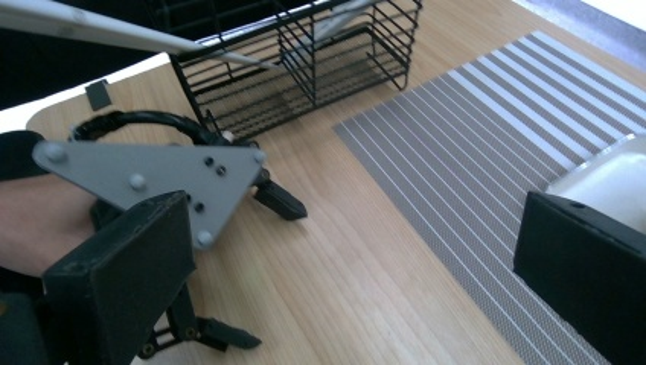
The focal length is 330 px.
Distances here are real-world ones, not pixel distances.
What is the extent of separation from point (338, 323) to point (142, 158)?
0.165 meters

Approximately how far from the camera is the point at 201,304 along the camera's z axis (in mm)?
240

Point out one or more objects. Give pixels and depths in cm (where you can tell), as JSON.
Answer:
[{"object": "black wire basket", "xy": [305, 61]}, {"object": "white plate", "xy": [602, 178], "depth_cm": 28.2}]

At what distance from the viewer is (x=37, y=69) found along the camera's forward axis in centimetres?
95.9

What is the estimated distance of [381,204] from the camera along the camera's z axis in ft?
0.919

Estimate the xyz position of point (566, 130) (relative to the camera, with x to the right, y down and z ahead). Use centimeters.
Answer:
(23.5, -5.0, 31.7)

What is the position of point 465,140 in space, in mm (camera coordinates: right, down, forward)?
(136, -39, 314)

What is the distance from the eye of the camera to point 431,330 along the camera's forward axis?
0.225 metres

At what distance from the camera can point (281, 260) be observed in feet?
0.841

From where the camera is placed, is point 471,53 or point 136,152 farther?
point 471,53

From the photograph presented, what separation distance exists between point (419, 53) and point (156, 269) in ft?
1.287

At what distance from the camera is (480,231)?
0.861ft

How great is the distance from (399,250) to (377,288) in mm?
35

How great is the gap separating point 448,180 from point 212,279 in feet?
0.695

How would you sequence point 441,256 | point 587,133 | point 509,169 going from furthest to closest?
point 587,133 → point 509,169 → point 441,256

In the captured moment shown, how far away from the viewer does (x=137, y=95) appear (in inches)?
14.43

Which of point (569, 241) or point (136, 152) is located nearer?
point (569, 241)

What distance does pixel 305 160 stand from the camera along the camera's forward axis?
0.309 metres
